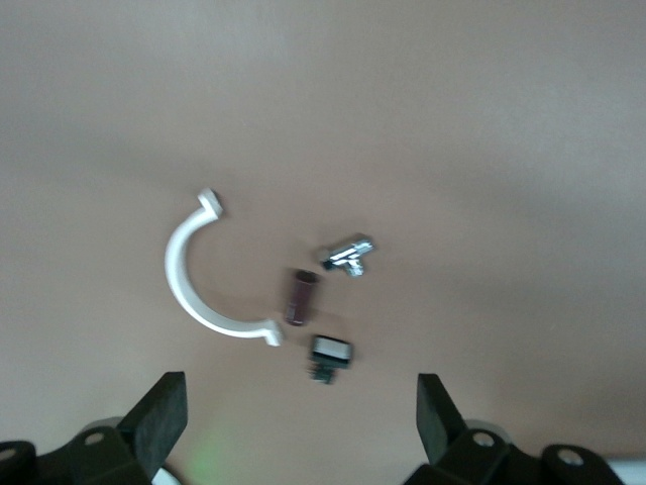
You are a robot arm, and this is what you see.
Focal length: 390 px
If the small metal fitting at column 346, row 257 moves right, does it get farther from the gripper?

Yes

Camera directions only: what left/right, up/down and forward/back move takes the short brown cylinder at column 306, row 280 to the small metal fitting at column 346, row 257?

4.5 cm to the right, then 2.7 cm up, then 1.3 cm back

